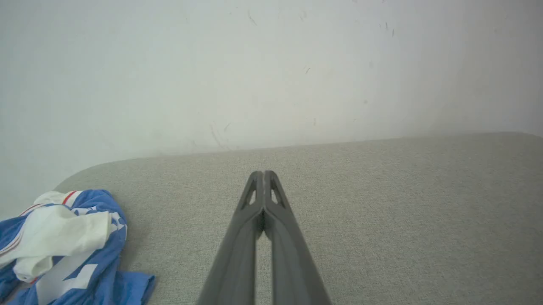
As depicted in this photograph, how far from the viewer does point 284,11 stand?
399 mm

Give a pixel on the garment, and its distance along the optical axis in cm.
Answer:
(63,245), 17.6 cm

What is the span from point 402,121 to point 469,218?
1.178ft

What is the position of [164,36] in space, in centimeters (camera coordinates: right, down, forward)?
(-20.9, -22.3, 40.8)

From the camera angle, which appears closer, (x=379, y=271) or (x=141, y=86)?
(x=379, y=271)

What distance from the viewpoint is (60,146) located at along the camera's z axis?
518 millimetres

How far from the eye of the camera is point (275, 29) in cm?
41.6

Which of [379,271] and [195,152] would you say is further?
[195,152]

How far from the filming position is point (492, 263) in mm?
201

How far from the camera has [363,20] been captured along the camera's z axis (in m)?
0.415

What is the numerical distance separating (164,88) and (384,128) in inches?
22.04

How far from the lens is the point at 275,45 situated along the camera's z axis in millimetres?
433

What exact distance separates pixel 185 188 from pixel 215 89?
0.815 feet

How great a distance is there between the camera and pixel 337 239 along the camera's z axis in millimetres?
233

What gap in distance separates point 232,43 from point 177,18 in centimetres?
11.0

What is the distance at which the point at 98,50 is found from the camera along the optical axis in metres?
0.409

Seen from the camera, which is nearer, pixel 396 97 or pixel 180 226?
pixel 180 226

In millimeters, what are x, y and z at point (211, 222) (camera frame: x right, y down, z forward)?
(-74, 93, 262)
